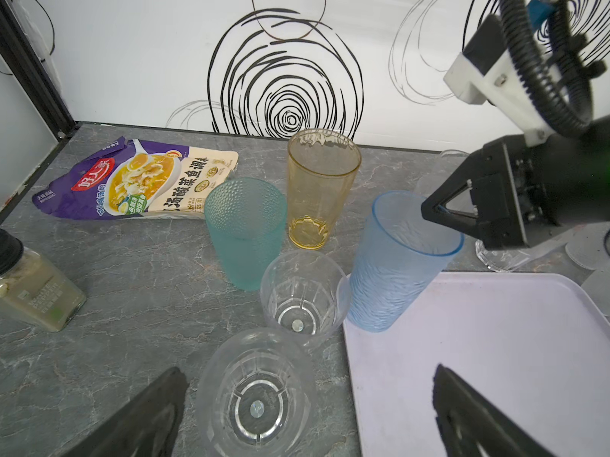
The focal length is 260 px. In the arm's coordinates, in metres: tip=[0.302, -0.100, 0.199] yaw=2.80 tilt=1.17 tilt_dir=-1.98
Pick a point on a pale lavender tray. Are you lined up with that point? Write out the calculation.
Pale lavender tray: pixel (520, 355)
Where the gripper would land if lowered straight down: (276, 427)
Error right in the picture ≈ 0.298 m
Error up in the picture ≈ 0.071 m
Picture right, in the arm's axes = (cos(yaw), sin(yaw)) = (cos(2.80), sin(2.80)) = (-0.942, 0.335)
Picture up, in the arm's axes = (-sin(yaw), cos(yaw)) = (-0.335, -0.942)
Move = error right × picture right + error up × picture up = 0.298 × (-0.942, 0.335) + 0.071 × (-0.335, -0.942) = (-0.305, 0.033) m
Goal = tip + move = (0.302, -0.100) + (-0.305, 0.033) = (-0.003, -0.067) m
Distance to move = √((-0.305)² + 0.033²) = 0.307 m
Lined up (within 0.02 m)? 0.307 ≥ 0.02, so no
